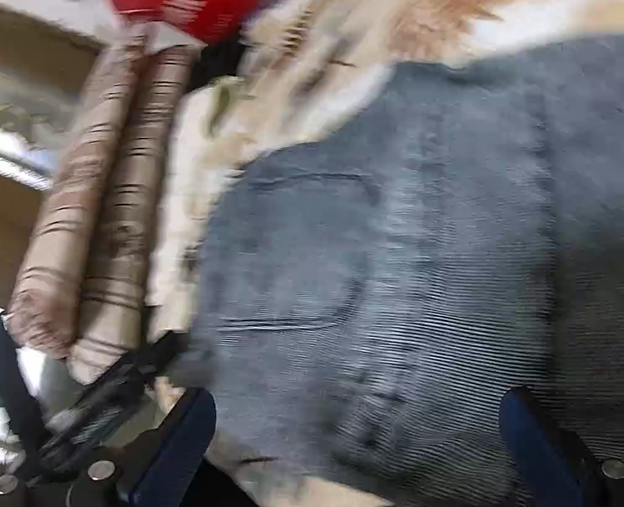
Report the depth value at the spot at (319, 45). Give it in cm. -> Looks like 46.4 cm.
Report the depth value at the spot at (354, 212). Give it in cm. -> Looks like 21.7 cm.
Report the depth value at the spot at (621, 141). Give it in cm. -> Looks like 9.8 cm.
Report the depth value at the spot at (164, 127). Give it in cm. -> Looks like 67.1 cm.
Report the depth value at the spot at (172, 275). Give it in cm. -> Looks like 56.7 cm.
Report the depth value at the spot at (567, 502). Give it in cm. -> Looks like 5.4 cm.
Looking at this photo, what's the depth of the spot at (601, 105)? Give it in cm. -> Roughly 10.5 cm.
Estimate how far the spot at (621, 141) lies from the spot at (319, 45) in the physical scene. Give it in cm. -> Somewhere around 45.0 cm.
